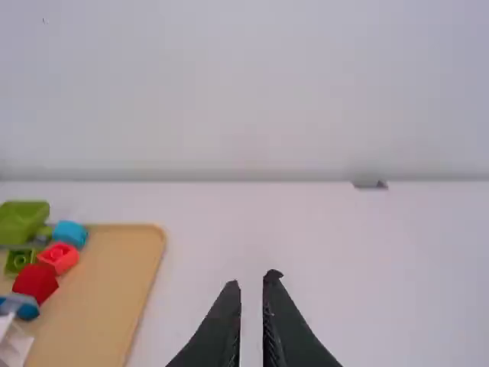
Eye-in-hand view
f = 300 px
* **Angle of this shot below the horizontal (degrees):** 30
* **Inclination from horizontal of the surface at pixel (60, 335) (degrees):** 1
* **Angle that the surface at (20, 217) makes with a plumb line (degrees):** 83
